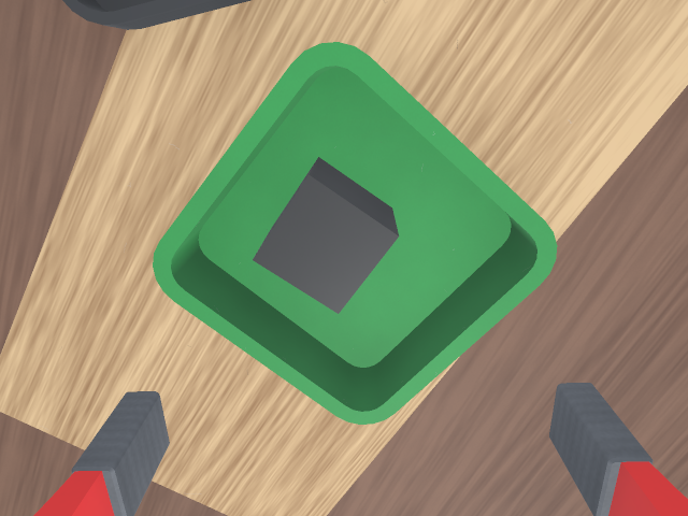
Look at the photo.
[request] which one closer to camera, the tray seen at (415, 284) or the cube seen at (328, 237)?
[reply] Closer: the cube
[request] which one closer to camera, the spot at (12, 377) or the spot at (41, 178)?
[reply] Closer: the spot at (41, 178)
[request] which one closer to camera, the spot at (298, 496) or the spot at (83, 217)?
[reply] Closer: the spot at (83, 217)
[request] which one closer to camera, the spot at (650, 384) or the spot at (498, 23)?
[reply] Closer: the spot at (498, 23)
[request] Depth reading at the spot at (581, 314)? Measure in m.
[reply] Roughly 0.244 metres.
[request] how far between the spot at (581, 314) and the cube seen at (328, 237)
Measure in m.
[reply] It's about 0.148 metres.
